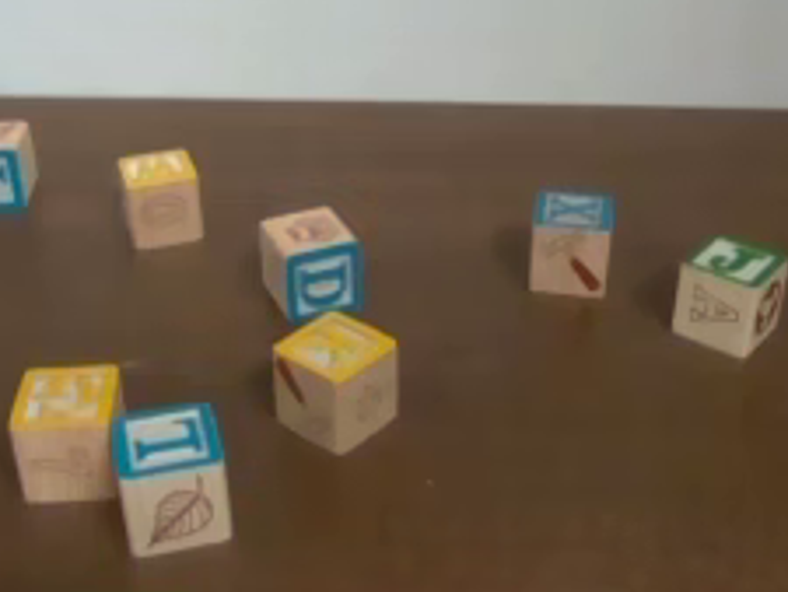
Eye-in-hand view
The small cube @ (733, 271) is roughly 3.6 cm across.
